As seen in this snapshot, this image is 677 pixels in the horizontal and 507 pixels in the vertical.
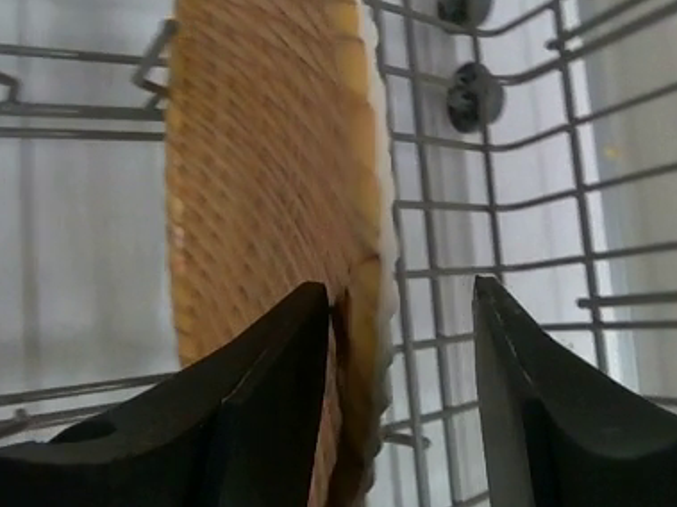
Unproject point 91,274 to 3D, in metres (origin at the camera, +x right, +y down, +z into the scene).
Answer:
(-0.093, 0.007, 0.282)

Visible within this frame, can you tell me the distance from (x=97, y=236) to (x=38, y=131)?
0.149ft

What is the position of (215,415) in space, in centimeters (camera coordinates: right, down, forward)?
(-1.4, 1.8, 8.2)

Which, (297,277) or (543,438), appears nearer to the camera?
(543,438)

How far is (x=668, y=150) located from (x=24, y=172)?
329mm

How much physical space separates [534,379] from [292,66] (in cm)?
10.7

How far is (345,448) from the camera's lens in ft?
0.39

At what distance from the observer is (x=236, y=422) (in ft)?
0.27

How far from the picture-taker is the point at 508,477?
0.08m

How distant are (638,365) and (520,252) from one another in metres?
0.12

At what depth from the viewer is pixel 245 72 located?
0.19m

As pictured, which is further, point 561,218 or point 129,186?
point 561,218

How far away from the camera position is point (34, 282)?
274 mm

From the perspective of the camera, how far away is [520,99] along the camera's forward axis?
369mm

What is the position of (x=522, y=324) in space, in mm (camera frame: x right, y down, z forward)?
(29, 11, 111)

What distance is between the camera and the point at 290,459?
0.11 metres

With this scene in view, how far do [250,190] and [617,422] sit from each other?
0.467 ft

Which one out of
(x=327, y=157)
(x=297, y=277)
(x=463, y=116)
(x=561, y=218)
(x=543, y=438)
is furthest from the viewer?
(x=561, y=218)

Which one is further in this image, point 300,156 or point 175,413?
point 300,156

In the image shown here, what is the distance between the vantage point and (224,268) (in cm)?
21.9

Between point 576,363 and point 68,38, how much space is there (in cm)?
25.7

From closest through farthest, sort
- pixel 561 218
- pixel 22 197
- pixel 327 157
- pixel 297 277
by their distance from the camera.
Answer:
pixel 327 157, pixel 297 277, pixel 22 197, pixel 561 218

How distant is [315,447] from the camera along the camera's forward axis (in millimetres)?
127
